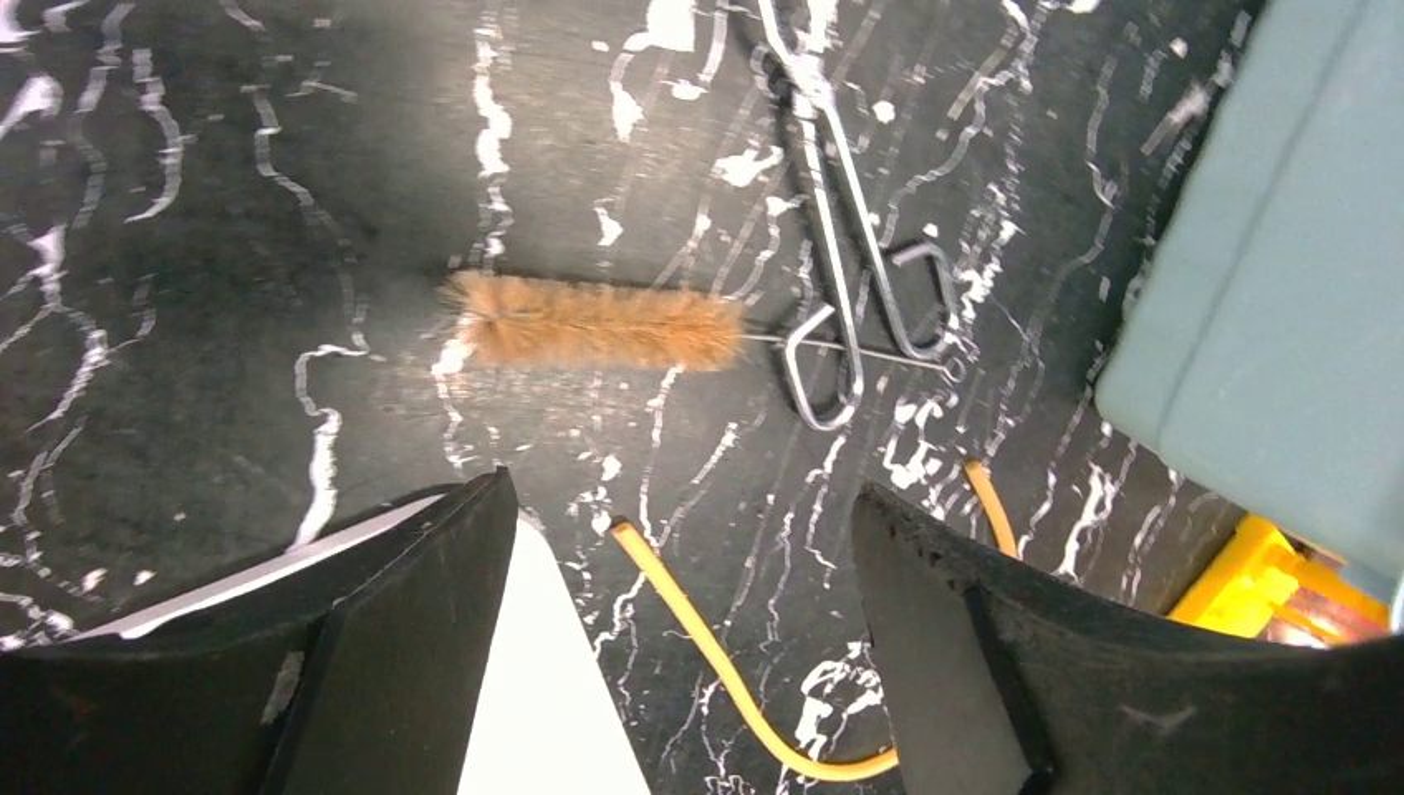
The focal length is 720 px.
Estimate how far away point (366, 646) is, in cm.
8.3
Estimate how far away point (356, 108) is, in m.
0.185
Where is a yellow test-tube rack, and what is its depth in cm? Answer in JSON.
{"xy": [1259, 580], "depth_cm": 42.7}
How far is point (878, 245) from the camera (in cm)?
25.9
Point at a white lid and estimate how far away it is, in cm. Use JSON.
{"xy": [532, 694], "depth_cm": 26.7}
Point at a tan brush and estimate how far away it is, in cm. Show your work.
Location: (596, 325)
Endpoints: (589, 366), (597, 284)
Size in pixels = sqrt((597 - 589)^2 + (366 - 284)^2) = 82 px
Actual size: about 2.4 cm
Depth = focal length * actual size / size in pixels = 720 * 2.4 / 82 = 21.1 cm
